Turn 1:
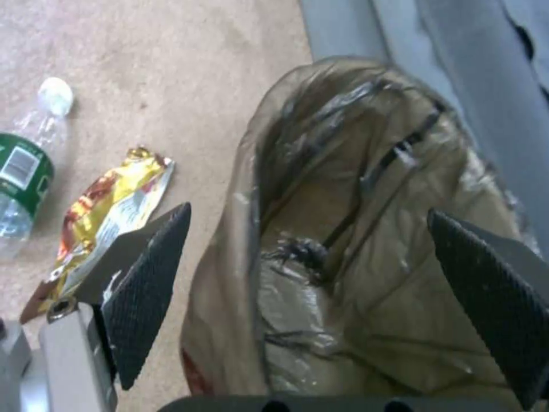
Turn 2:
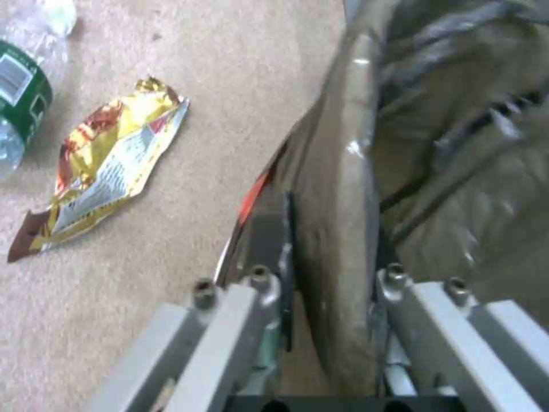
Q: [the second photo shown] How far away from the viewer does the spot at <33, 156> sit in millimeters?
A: About 269 millimeters.
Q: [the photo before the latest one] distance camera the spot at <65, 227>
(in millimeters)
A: About 291 millimeters.
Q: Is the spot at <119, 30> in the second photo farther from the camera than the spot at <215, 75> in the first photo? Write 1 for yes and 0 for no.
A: 0
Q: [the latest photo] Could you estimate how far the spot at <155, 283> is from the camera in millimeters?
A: About 286 millimeters.
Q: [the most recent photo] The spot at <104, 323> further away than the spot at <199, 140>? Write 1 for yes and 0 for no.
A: 0
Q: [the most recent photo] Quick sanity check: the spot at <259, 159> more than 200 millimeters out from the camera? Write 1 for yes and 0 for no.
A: 1
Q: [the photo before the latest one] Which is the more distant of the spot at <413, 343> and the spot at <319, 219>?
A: The spot at <319, 219>.
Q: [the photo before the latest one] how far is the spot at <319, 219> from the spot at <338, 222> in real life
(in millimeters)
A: About 23 millimeters.
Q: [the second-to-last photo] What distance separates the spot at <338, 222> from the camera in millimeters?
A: About 334 millimeters.
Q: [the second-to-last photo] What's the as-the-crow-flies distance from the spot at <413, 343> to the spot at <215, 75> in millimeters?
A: About 421 millimeters.
